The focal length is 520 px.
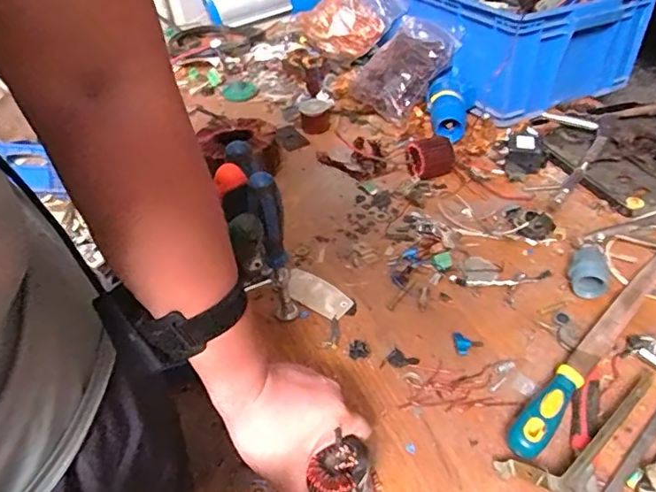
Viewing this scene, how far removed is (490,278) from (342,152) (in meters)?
0.361

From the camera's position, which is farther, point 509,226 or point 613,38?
point 613,38

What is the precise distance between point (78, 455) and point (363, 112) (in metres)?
0.719

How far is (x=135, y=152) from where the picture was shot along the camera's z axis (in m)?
0.297

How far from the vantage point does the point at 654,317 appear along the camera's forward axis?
0.564 meters

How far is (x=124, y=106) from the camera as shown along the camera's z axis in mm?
286

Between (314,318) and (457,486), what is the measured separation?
9.32 inches

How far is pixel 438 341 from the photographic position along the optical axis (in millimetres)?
563

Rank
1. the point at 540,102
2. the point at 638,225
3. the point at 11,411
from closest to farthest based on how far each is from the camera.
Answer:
1. the point at 11,411
2. the point at 638,225
3. the point at 540,102

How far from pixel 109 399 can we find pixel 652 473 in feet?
1.438

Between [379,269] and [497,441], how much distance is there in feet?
0.831

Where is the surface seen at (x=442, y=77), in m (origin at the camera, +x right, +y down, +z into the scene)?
(0.203, -0.299, 0.914)

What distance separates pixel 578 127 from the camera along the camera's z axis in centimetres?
85.6

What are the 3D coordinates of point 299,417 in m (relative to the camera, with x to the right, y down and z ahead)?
(-0.021, 0.129, 0.396)

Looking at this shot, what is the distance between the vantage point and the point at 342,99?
38.05 inches

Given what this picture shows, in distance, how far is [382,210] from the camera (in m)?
0.741

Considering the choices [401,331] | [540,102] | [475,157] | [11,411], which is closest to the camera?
[11,411]

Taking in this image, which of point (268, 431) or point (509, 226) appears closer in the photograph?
point (268, 431)

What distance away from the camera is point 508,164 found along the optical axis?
784 mm

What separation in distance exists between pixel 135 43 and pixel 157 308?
163mm

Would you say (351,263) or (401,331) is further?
(351,263)

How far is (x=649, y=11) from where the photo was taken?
896 mm

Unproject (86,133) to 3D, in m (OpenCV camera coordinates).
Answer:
(-0.128, -0.060, 0.286)
